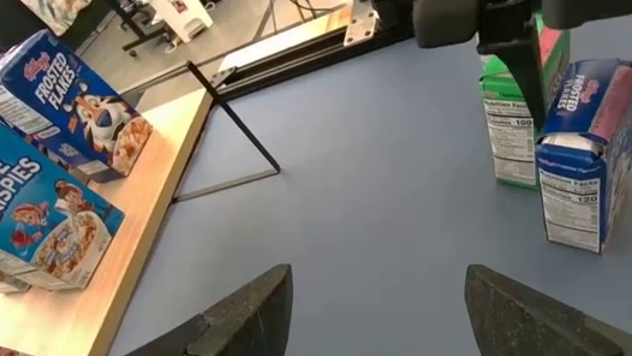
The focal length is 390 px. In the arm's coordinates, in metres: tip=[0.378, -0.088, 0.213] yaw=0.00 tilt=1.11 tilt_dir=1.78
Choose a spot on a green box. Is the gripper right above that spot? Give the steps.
Green box: at (507, 114)
Spot straight below the gripper: below the picture
Error right in the picture ~ 0.074 m
Error up in the picture ~ 0.186 m
Picture right, in the arm's axes = (cos(yaw), sin(yaw)) = (cos(0.00), sin(0.00)) = (1.000, 0.000)
Picture up, in the arm's axes = (-sin(yaw), cos(yaw)) = (0.000, 1.000)
Move = error right * picture right + error up * picture up = 0.074 * (1.000, 0.000) + 0.186 * (0.000, 1.000) = (0.074, 0.186) m
Goal = tip + move = (0.378, -0.088) + (0.074, 0.186) = (0.452, 0.098) m
Length of the move = sqrt(0.074**2 + 0.186**2) = 0.200 m
Lined up (within 0.02 m)? 0.200 >= 0.02, so no
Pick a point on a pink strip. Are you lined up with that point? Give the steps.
Pink strip: at (620, 90)
Spot straight below the gripper: below the picture
Error right in the picture ~ 0.126 m
Error up in the picture ~ 0.138 m
Picture right, in the arm's axes = (cos(yaw), sin(yaw)) = (cos(0.00), sin(0.00)) = (1.000, 0.000)
Picture up, in the arm's axes = (-sin(yaw), cos(yaw)) = (0.000, 1.000)
Move = error right * picture right + error up * picture up = 0.126 * (1.000, 0.000) + 0.138 * (0.000, 1.000) = (0.126, 0.138) m
Goal = tip + move = (0.378, -0.088) + (0.126, 0.138) = (0.504, 0.050) m
Length of the move = sqrt(0.126**2 + 0.138**2) = 0.187 m
Lined up (within 0.02 m)? 0.187 >= 0.02, so no
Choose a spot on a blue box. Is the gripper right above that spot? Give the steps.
Blue box: at (37, 225)
Spot straight below the gripper: below the picture
Error right in the picture ~ -0.254 m
Error up in the picture ~ 0.115 m
Picture right, in the arm's axes = (cos(yaw), sin(yaw)) = (cos(0.00), sin(0.00)) = (1.000, 0.000)
Picture up, in the arm's axes = (-sin(yaw), cos(yaw)) = (0.000, 1.000)
Move = error right * picture right + error up * picture up = -0.254 * (1.000, 0.000) + 0.115 * (0.000, 1.000) = (-0.254, 0.115) m
Goal = tip + move = (0.378, -0.088) + (-0.254, 0.115) = (0.124, 0.027) m
Length of the move = sqrt((-0.254)**2 + 0.115**2) = 0.279 m
Lined up (within 0.02 m)? 0.279 >= 0.02, so no
